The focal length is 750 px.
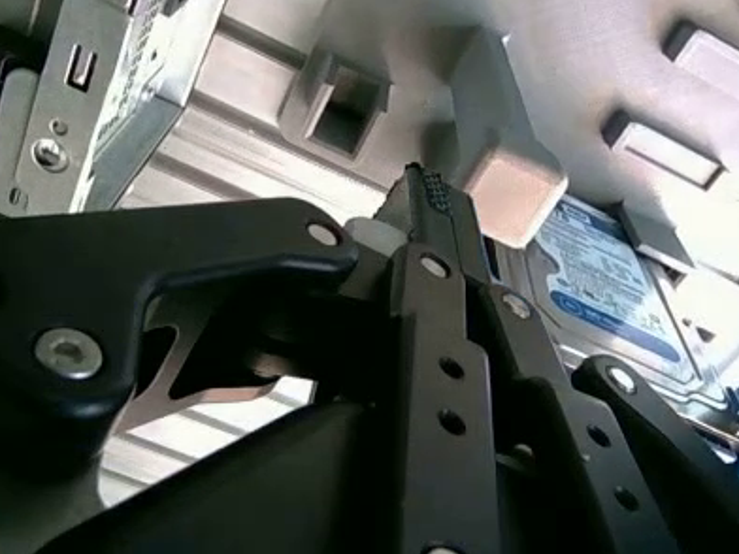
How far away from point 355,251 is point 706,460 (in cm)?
5.9

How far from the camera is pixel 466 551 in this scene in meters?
0.07

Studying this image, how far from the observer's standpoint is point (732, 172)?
14.08 inches

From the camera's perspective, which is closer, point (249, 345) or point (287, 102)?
point (249, 345)

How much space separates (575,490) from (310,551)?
0.105ft

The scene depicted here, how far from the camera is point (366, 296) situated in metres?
0.11

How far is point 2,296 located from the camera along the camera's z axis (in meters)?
0.08

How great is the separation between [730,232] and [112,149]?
307mm

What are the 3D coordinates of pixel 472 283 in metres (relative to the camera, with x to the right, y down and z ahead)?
(0.017, 0.001, 0.124)

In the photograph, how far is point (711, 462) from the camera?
10.3cm

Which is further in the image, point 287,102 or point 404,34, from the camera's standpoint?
point 287,102

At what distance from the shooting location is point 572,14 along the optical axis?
32.5cm

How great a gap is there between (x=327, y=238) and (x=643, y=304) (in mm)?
223

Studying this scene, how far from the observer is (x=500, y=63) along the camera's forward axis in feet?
0.97

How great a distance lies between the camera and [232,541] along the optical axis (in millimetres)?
67

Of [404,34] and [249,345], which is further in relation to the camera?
[404,34]

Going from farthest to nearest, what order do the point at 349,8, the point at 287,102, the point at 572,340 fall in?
the point at 287,102 > the point at 349,8 > the point at 572,340

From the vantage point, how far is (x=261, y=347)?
112 mm

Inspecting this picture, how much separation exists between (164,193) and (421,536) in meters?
0.35

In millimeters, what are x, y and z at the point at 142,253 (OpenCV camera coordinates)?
(-28, -3, 91)

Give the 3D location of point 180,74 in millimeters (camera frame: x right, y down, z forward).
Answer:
(-88, -94, 343)

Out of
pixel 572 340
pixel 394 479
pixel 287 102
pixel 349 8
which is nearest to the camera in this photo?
pixel 394 479
